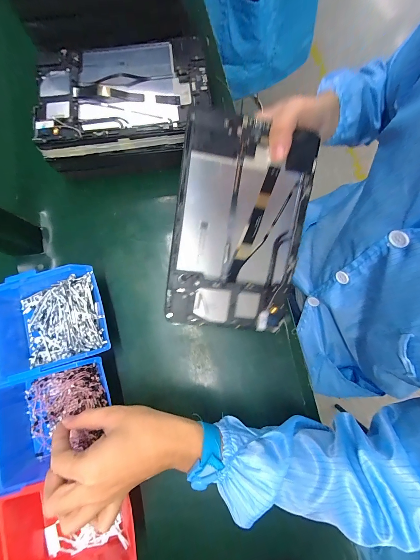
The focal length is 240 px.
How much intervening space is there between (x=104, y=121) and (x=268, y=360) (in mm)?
404

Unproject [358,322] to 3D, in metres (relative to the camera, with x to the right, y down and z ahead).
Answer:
(0.220, 0.063, 0.359)

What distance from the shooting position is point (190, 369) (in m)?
0.354

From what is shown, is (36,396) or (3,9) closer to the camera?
(36,396)

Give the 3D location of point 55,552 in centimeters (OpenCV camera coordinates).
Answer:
(-19.7, 34.7, 30.9)

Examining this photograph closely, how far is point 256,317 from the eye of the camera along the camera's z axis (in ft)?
1.019

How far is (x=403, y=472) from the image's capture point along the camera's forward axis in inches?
8.57

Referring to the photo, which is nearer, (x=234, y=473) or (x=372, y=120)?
(x=234, y=473)

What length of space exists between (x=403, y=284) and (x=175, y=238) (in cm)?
24.7

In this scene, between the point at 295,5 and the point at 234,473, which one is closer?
the point at 234,473

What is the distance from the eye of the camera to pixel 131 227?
39.0cm

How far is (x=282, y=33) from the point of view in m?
0.723

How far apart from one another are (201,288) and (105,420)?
17.5cm

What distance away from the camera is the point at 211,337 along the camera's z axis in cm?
36.2

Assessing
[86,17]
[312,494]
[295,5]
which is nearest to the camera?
[312,494]

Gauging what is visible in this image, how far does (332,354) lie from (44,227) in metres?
0.565

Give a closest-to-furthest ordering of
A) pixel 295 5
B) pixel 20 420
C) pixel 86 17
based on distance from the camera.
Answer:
pixel 20 420
pixel 86 17
pixel 295 5

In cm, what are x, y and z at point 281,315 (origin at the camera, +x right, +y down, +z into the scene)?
(9.4, 4.6, 31.6)

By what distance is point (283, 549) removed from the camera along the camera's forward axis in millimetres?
319

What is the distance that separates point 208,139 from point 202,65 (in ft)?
0.561

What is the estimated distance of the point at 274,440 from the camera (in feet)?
0.871

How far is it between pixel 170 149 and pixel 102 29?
24.8 centimetres

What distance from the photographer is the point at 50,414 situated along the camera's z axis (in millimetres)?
328
